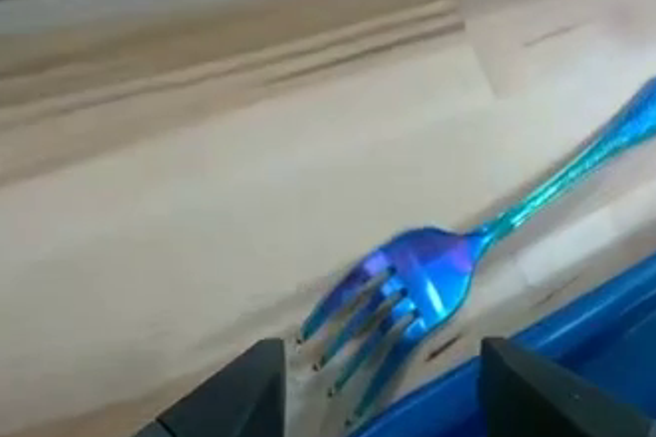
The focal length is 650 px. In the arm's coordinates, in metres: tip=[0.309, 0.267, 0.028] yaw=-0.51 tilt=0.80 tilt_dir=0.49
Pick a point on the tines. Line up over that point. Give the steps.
Tines: pixel (372, 316)
Where the gripper would land: (304, 387)
Error right in the picture ≈ 0.017 m
Error up in the picture ≈ 0.017 m
Picture right, in the arm's axes = (cos(yaw), sin(yaw)) = (cos(-0.51), sin(-0.51)) = (0.873, -0.488)
Picture up, in the arm's axes = (-sin(yaw), cos(yaw)) = (0.488, 0.873)
Move = error right · picture right + error up · picture up = 0.017 · (0.873, -0.488) + 0.017 · (0.488, 0.873) = (0.023, 0.007) m
Target = tip + move = (0.309, 0.267) + (0.023, 0.007) = (0.332, 0.274) m
Length of the move = √(0.023² + 0.007²) = 0.024 m
Lined up before moving (within 0.02 m)? 0.024 ≥ 0.02, so no
